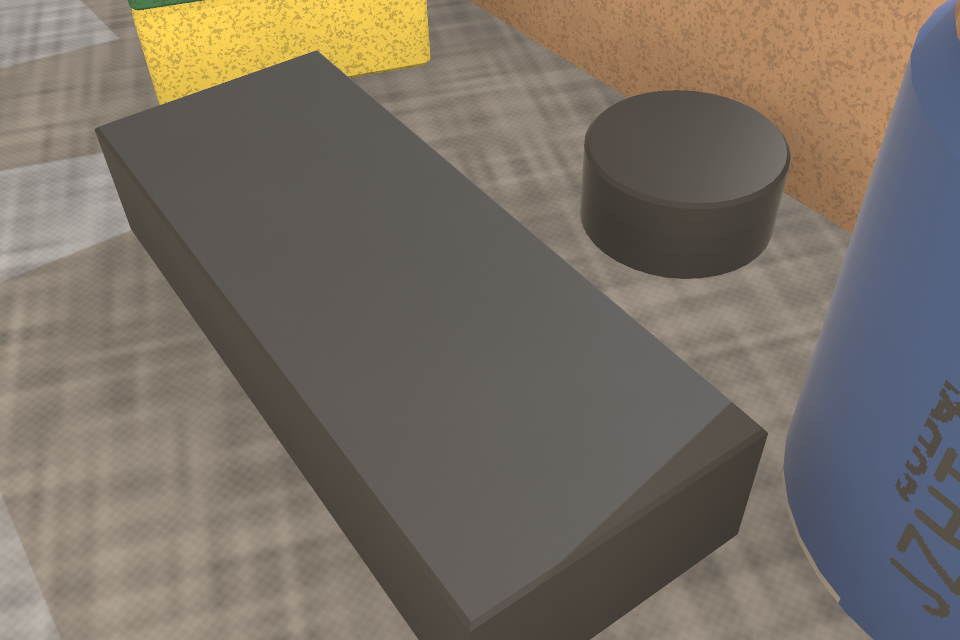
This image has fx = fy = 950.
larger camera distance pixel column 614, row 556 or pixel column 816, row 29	pixel column 816, row 29
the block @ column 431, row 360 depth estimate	6.8 inches
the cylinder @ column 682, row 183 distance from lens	8.8 inches
